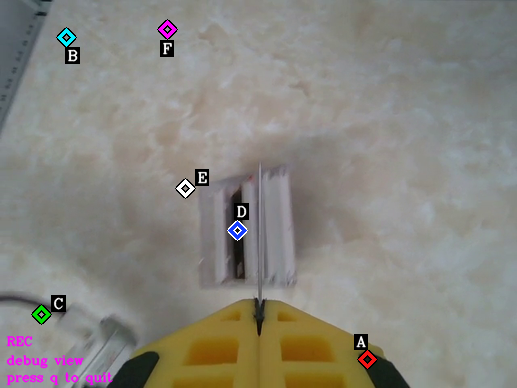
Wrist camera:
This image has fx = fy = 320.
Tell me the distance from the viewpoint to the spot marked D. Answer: 29.4 centimetres
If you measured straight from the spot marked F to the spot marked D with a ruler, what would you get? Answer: 33.0 centimetres
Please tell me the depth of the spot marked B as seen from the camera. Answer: 53.3 centimetres
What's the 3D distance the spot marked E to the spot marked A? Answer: 34.7 centimetres
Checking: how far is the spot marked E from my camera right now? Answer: 38.6 centimetres
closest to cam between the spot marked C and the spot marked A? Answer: The spot marked A
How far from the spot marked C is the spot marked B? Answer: 44.4 centimetres
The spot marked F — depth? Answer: 44.9 centimetres
